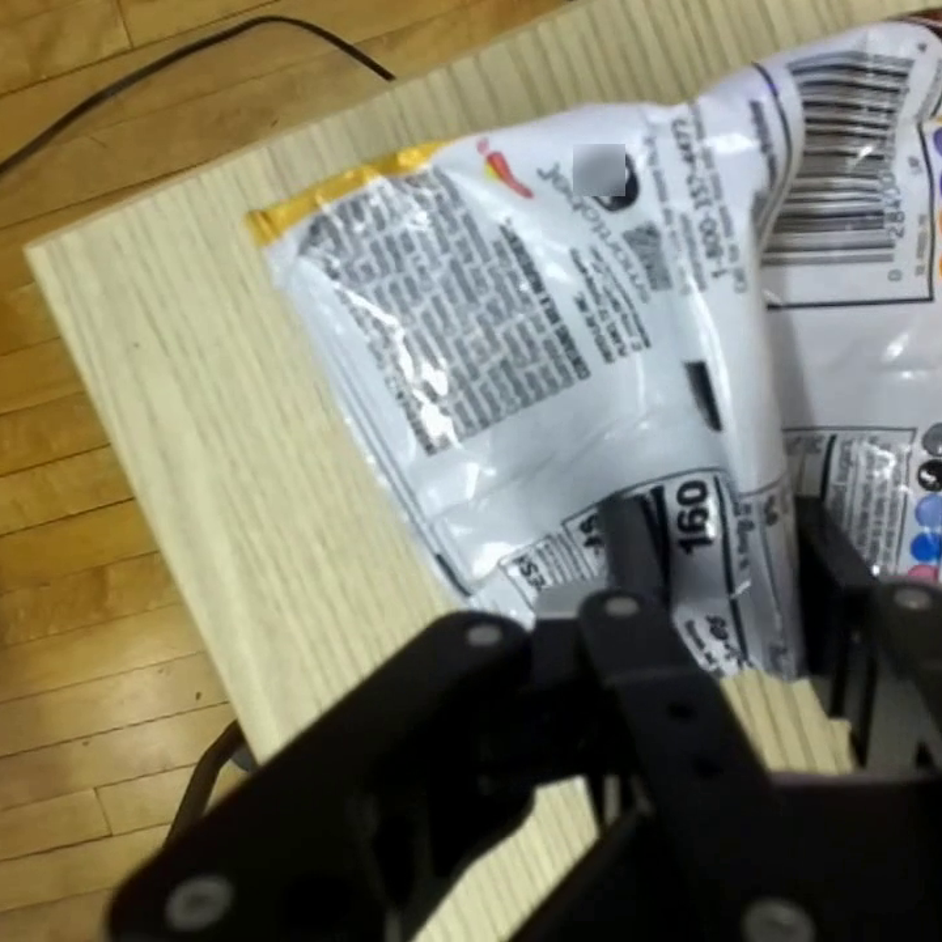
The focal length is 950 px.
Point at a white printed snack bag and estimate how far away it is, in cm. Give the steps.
Location: (506, 315)
Opposite edges: (612, 102), (757, 670)
Apparent span = √((757 - 612)² + (670 - 102)²) = 586 px
Physical span ≈ 9.0 cm
Distance from the camera = focal length × physical span / apparent span = 950 × 9.0 / 586 = 14.6 cm
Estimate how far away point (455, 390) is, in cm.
15.3
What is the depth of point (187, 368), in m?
0.20
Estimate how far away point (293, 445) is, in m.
0.20
